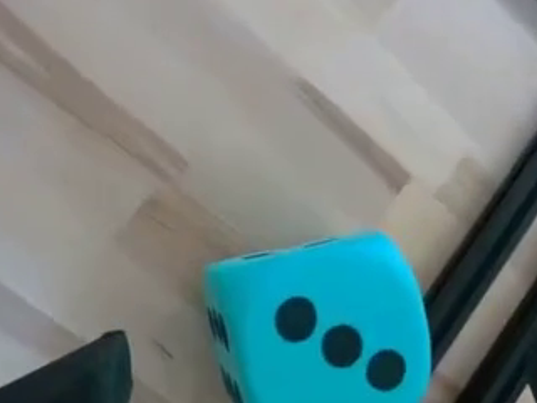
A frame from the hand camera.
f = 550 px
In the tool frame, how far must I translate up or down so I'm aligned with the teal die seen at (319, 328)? Down: 38 mm.
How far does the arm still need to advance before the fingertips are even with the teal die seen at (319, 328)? 93 mm.
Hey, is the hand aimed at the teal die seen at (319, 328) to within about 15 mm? Nope.
